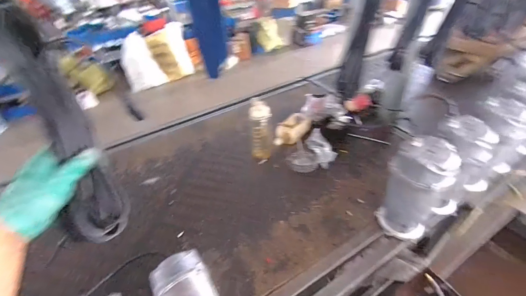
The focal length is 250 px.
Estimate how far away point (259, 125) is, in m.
0.967
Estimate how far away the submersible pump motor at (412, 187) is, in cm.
69.3
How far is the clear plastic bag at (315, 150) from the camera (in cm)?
103.4
